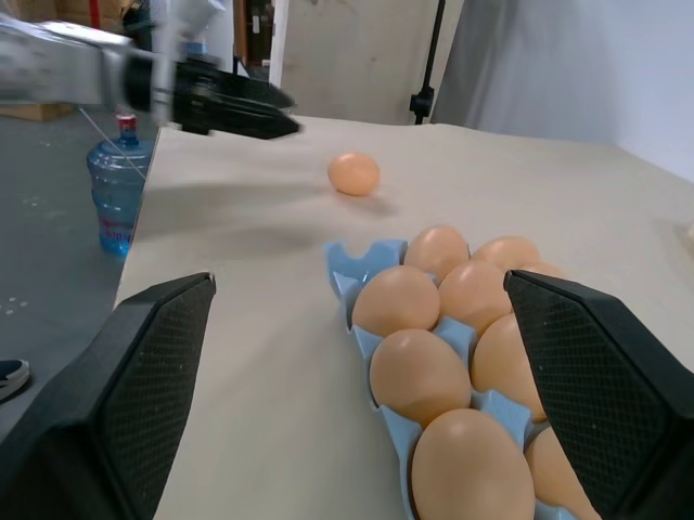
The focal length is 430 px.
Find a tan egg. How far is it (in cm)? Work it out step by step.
Pixel: (398, 300)
Edge pixels: (353, 307), (437, 293)
Span in the image = √((437 - 353)² + (307 - 293)²) = 85 px
Real span ≈ 4.5 cm
Distance = focal length × real span / span in the image = 430 × 4.5 / 85 = 22.8 cm
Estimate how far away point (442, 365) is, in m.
0.185
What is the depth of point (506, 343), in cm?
20.4
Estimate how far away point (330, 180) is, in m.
0.421
